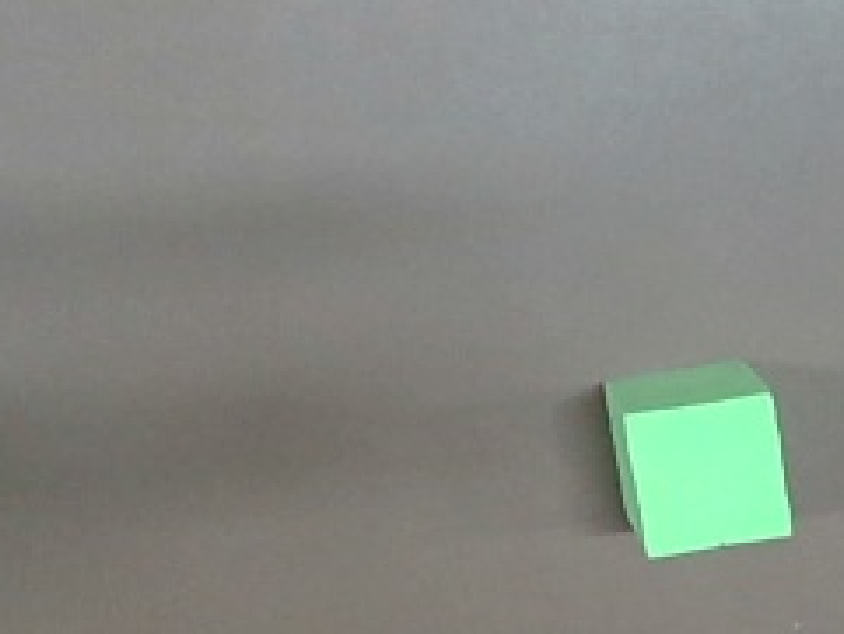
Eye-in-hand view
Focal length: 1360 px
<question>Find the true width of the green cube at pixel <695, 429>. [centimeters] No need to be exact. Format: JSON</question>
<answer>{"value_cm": 6}</answer>
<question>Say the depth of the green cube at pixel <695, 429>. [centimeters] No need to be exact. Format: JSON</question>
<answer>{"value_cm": 53}</answer>
